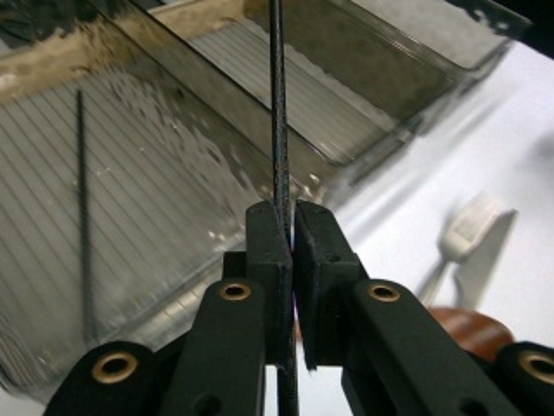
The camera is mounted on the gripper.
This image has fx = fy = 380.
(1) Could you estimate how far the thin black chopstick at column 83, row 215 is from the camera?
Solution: About 249mm.
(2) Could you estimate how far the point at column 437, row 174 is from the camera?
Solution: About 349mm.
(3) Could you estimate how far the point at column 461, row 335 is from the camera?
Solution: About 238mm.
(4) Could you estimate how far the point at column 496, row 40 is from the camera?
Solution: About 418mm.
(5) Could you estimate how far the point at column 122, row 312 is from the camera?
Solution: About 219mm.
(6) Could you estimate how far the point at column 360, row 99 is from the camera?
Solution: About 372mm.
